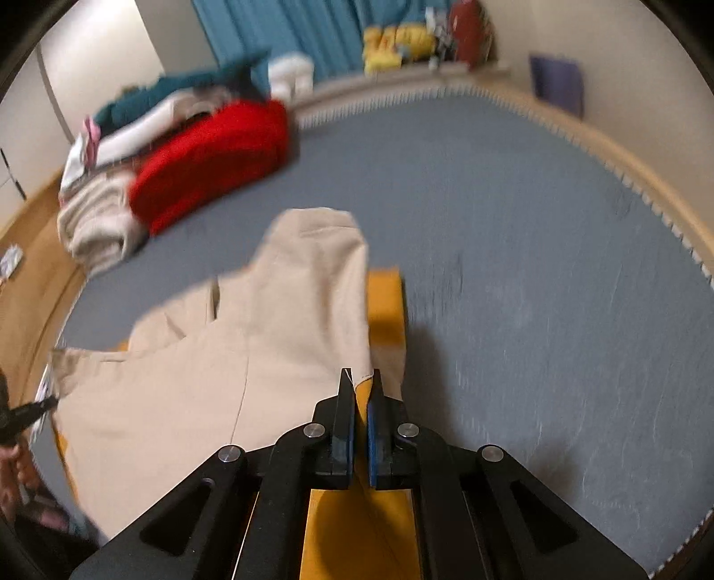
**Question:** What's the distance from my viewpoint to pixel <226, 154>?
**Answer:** Approximately 60.9 centimetres

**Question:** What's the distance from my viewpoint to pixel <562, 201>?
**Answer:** Approximately 36.5 centimetres

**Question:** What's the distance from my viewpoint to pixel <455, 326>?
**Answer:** Approximately 29.1 centimetres

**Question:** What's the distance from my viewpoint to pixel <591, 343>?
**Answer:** Approximately 22.2 centimetres

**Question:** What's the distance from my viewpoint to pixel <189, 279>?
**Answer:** Approximately 51.3 centimetres

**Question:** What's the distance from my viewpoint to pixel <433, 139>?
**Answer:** Approximately 61.6 centimetres

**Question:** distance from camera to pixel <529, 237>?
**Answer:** Approximately 33.8 centimetres

